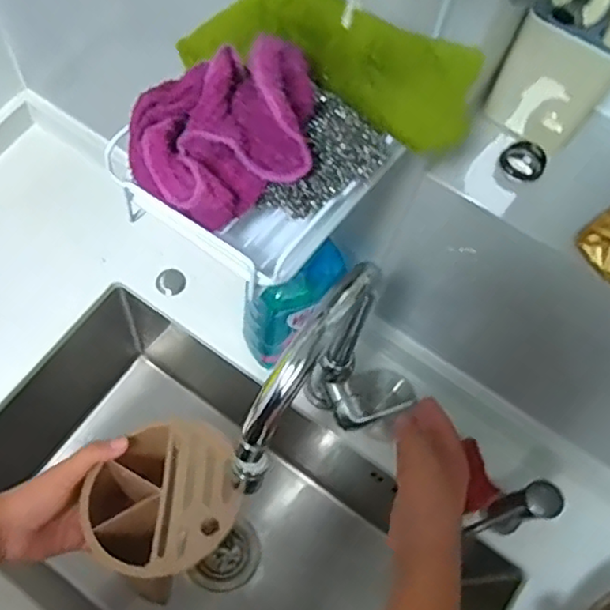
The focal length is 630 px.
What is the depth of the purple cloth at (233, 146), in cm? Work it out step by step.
Edge pixels: (135, 183), (313, 82)
Real span ≈ 12.5 cm
Span in pixels = √((313 − 135)² + (183 − 82)²) = 205 px
Depth = focal length × real span ÷ span in pixels = 630 × 12.5 ÷ 205 = 38.4 cm
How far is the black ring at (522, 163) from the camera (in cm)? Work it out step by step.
Edge pixels: (497, 161), (547, 161)
Real span ≈ 4.1 cm
Span in pixels = 547 − 497 = 50 px
Depth = focal length × real span ÷ span in pixels = 630 × 4.1 ÷ 50 = 51.7 cm
